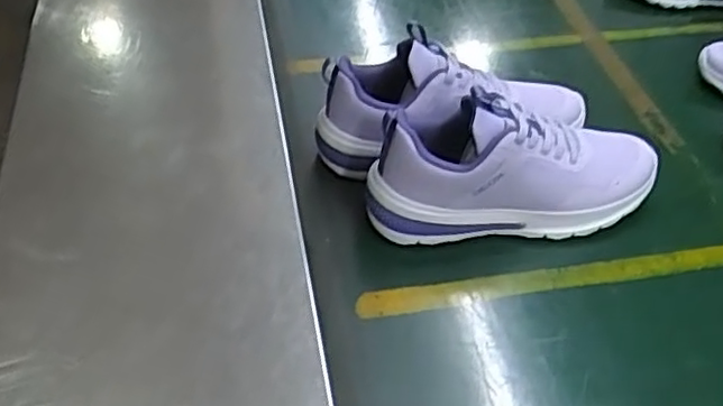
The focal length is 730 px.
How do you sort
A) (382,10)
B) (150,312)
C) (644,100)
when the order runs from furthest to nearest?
(382,10) → (644,100) → (150,312)

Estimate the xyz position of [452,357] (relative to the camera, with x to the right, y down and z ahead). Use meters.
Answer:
(0.073, 0.123, 0.580)

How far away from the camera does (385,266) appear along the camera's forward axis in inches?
25.71

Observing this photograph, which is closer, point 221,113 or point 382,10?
point 221,113

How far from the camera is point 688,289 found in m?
0.626

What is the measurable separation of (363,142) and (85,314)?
288mm

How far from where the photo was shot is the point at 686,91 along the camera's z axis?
86.5 cm

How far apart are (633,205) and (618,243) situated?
1.49 inches

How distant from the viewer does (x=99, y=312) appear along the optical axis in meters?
0.579

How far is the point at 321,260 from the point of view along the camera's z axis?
2.144 feet

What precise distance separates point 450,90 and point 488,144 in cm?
8.7

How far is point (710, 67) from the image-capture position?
833 millimetres

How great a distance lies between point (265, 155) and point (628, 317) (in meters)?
0.372

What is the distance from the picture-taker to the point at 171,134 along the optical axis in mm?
764

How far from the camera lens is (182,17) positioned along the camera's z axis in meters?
0.957

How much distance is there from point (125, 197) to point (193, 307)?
0.164 m

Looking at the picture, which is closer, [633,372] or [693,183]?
[633,372]

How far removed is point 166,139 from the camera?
0.753m

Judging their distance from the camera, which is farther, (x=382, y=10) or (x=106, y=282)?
(x=382, y=10)

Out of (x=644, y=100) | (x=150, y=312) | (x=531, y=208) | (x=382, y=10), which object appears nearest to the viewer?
(x=150, y=312)

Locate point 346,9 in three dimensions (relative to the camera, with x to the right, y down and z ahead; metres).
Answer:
(-0.022, -0.278, 1.045)

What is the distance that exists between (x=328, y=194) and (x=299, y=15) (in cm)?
38.3

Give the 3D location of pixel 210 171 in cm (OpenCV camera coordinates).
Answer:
(-14.7, -3.1, 71.1)
